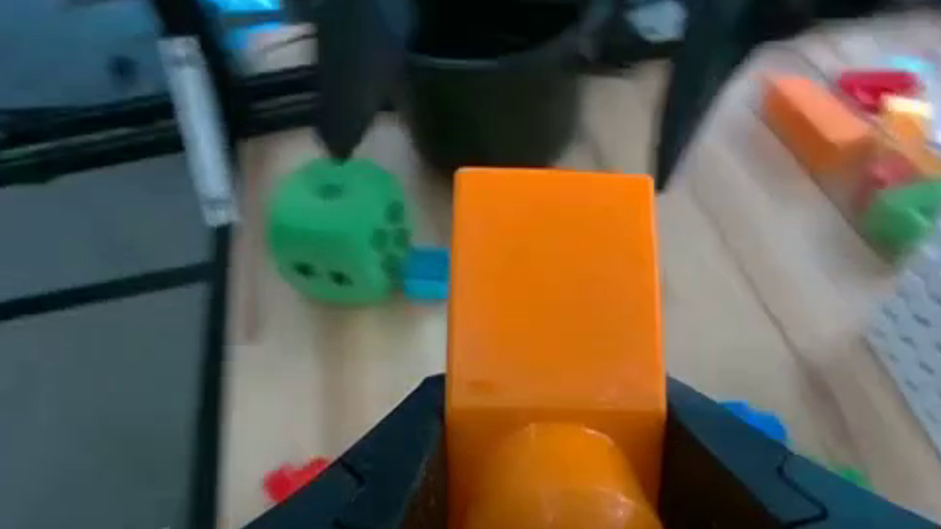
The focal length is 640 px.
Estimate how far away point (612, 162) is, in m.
0.536
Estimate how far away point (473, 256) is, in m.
0.093
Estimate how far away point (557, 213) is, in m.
0.096
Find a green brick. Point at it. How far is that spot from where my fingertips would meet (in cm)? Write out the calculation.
Where the fingertips would meet: pixel (558, 410), depth ≈ 10.9 cm
Green brick: pixel (338, 225), depth ≈ 41.0 cm
Ahead = object depth - fingertip depth = 41.0 - 10.9 = 30.1 cm
Right of the fingertips ≈ -11.2 cm
Down from the fingertips ≈ -6.8 cm
Distance = sqrt(ahead^2 + right^2 + down^2) = sqrt(30.1^2 + (-11.2)^2 + (-6.8)^2) = 32.8 cm
